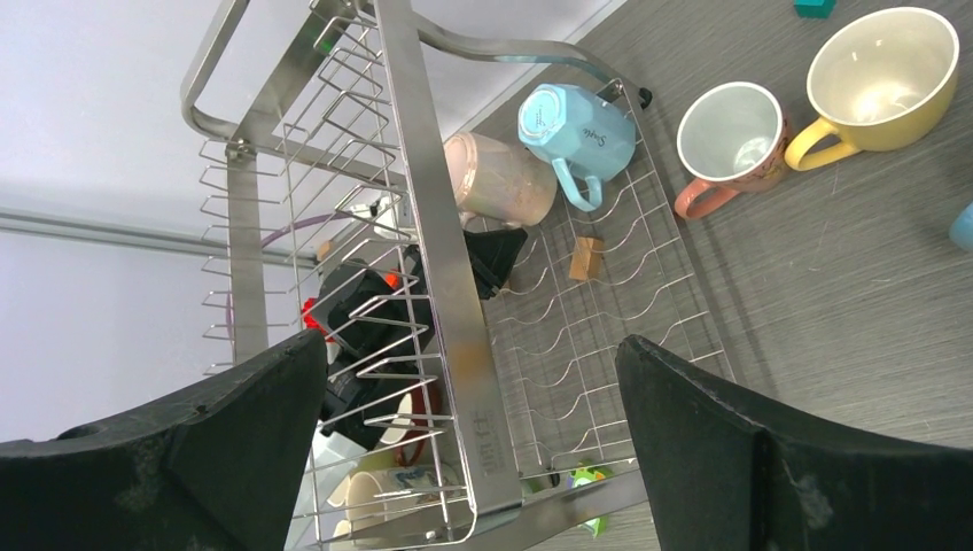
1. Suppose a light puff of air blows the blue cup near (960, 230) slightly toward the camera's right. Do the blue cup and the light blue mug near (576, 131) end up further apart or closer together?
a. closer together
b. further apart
b
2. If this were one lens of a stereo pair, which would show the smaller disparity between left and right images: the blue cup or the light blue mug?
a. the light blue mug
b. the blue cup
a
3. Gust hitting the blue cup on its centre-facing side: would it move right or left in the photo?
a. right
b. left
a
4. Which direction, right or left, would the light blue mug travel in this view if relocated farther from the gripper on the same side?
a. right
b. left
a
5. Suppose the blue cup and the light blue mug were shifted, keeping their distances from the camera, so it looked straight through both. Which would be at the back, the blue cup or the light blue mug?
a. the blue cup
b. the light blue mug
b
